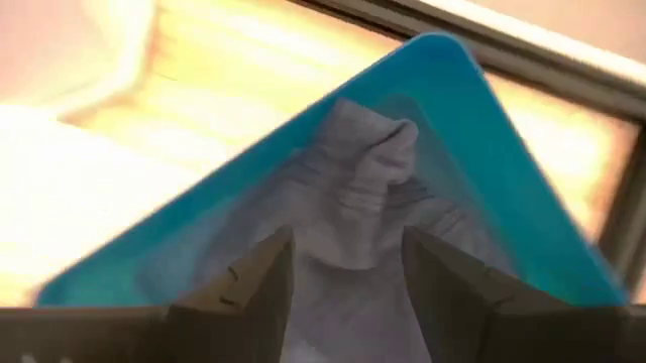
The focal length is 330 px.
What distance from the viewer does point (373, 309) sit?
0.723ft

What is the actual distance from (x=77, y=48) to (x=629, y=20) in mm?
368

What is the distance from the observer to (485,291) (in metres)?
0.065

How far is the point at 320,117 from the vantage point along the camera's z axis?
0.189 m

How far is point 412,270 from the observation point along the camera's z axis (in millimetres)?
96

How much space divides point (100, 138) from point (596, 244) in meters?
0.348

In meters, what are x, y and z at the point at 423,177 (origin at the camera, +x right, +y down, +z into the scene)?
(0.068, -0.004, 0.217)

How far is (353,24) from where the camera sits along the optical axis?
220 millimetres

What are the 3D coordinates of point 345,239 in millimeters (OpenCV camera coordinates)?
(17, 37, 216)

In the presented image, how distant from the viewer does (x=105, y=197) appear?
224mm

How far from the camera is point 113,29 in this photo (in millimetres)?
208

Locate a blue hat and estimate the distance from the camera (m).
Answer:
(352,232), 0.215 m

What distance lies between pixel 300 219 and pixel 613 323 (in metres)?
0.184

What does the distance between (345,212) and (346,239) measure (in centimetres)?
1.9

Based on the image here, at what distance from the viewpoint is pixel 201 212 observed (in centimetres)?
21.9
